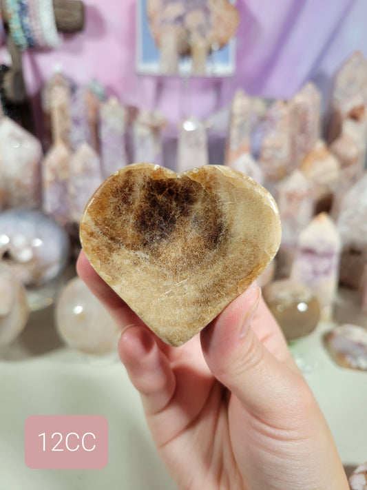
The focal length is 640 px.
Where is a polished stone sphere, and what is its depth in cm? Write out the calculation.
Pixel: (292, 307)
Edges: (274, 281), (310, 333)
Size in the image = √((310 - 274)² + (333 - 281)²) = 63 px
Physical size ≈ 4.0 cm
Distance from the camera = focal length × physical size / size in the image = 640 × 4.0 / 63 = 40.6 cm
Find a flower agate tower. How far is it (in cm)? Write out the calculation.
Pixel: (318, 261)
Edges: (317, 216), (323, 319)
Size in the image = √((323 - 317)² + (319 - 216)²) = 103 px
Physical size ≈ 7.2 cm
Distance from the camera = focal length × physical size / size in the image = 640 × 7.2 / 103 = 44.7 cm
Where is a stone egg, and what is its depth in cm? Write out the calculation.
Pixel: (85, 320)
Edges: (63, 288), (107, 353)
Size in the image = √((107 - 63)² + (353 - 288)²) = 78 px
Physical size ≈ 4.8 cm
Distance from the camera = focal length × physical size / size in the image = 640 × 4.8 / 78 = 39.4 cm
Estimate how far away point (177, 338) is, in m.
0.274
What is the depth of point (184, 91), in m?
0.496
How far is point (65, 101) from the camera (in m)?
0.487
